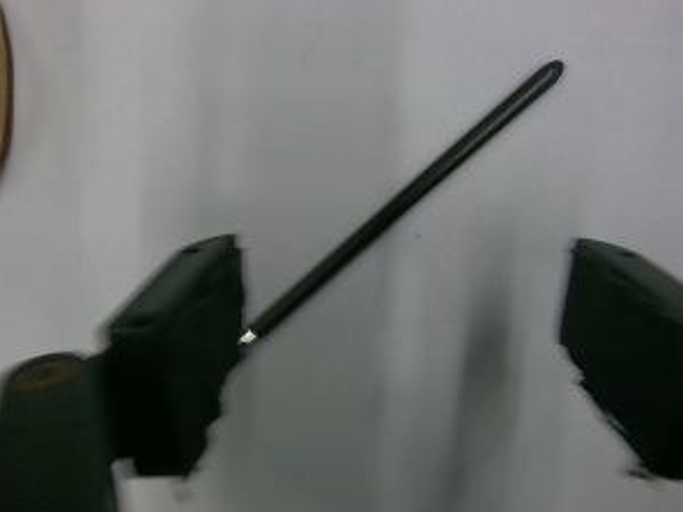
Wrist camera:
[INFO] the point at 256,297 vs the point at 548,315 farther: the point at 256,297
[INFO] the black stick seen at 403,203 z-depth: 0.141 metres
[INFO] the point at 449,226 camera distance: 0.140 metres
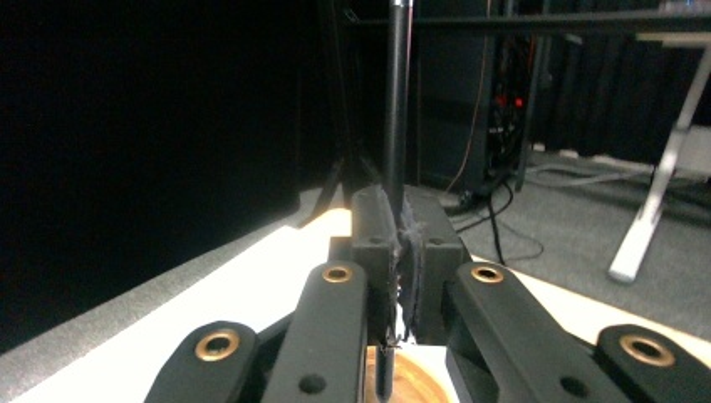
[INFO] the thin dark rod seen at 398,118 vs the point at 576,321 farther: the point at 576,321
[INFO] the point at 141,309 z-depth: 1.350 metres
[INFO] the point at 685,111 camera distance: 1.115 metres
